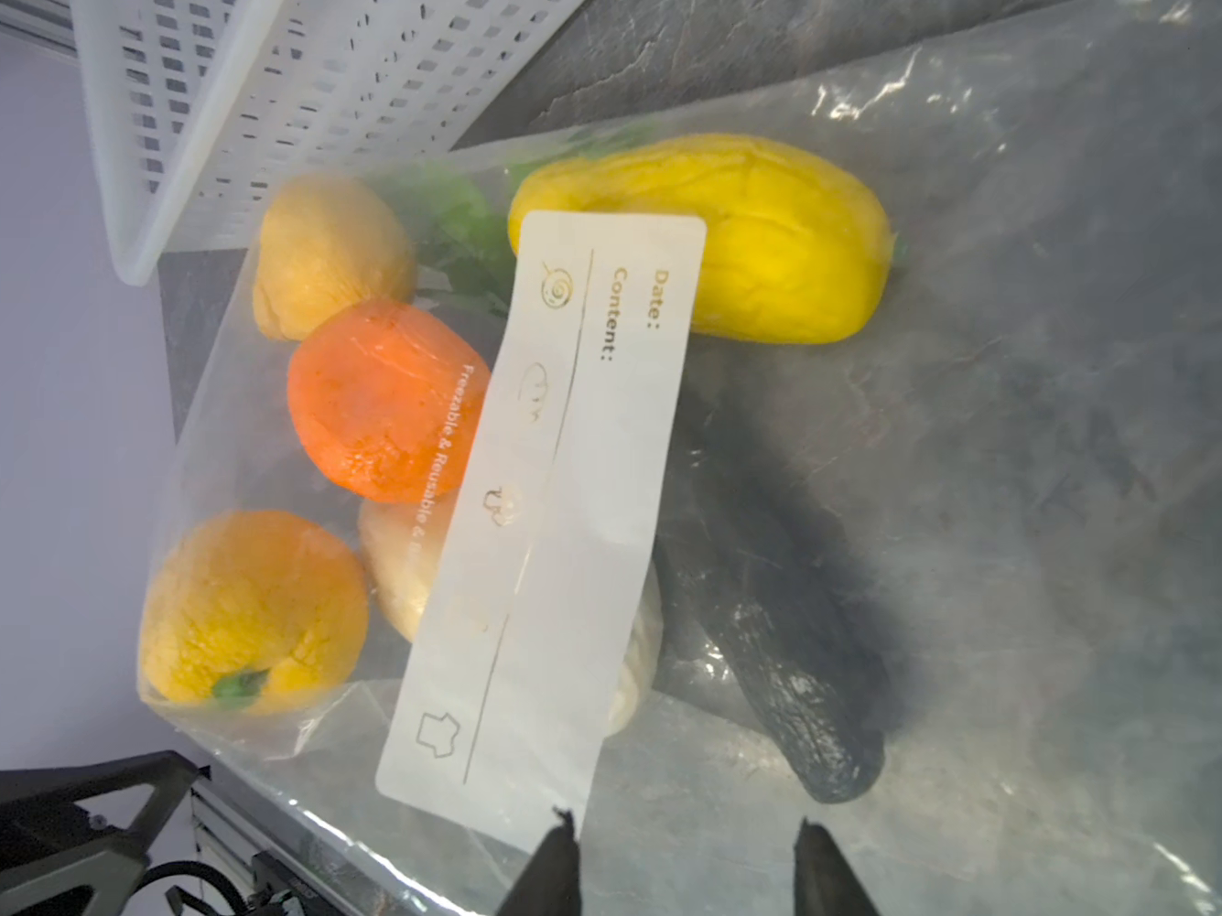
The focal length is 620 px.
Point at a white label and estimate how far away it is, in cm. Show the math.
Pixel: (519, 650)
Edges: (471, 827), (634, 215)
Size in pixels = √((634 − 471)² + (827 − 215)²) = 633 px
Physical size ≈ 14.2 cm
Distance from the camera = focal length × physical size / size in pixels = 620 × 14.2 / 633 = 13.9 cm
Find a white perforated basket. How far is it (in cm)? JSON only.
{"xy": [243, 81], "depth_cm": 17.6}
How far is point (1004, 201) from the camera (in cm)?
15.0
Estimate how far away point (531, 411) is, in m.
0.155
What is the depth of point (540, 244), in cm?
15.9
